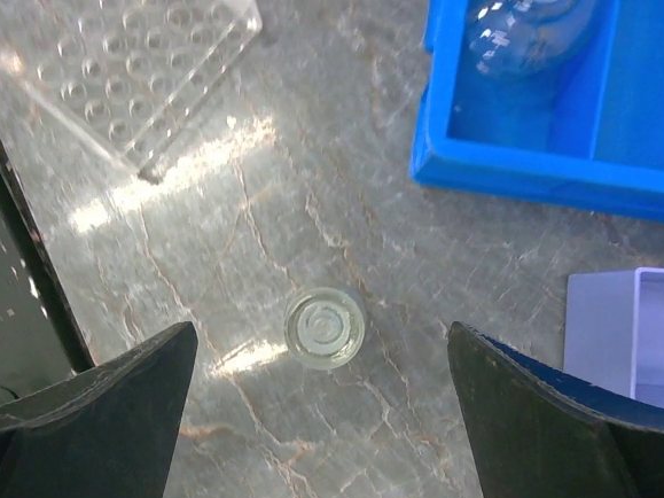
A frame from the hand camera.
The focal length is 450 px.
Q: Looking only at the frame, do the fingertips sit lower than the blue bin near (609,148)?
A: Yes
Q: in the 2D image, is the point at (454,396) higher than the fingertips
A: No
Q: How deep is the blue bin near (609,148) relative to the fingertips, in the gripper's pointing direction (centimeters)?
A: About 16.8 cm
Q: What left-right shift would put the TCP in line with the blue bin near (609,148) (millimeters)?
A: 187 mm right
